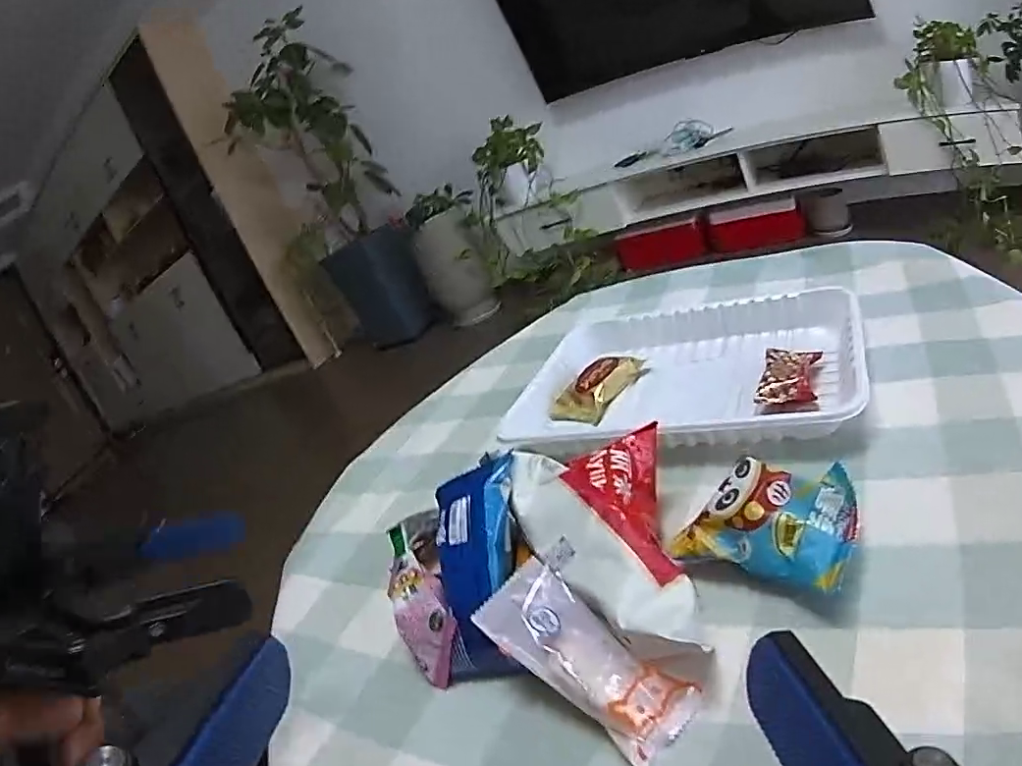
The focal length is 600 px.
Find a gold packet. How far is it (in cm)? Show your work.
Position in the image: (597, 385)
Opposite edges: (564, 421), (629, 355)
Size in pixels = √((629 − 564)² + (421 − 355)²) = 93 px
Physical size ≈ 8.0 cm
Distance from the camera = focal length × physical size ÷ size in pixels = 600 × 8.0 ÷ 93 = 51.6 cm
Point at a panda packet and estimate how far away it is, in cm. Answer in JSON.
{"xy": [778, 523], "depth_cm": 26.2}
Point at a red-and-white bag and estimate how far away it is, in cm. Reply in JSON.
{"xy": [611, 534], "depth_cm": 27.7}
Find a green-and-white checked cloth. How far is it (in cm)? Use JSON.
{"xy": [1003, 476], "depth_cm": 25.0}
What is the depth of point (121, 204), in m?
2.933
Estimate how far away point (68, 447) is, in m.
4.088
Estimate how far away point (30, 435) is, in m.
0.215
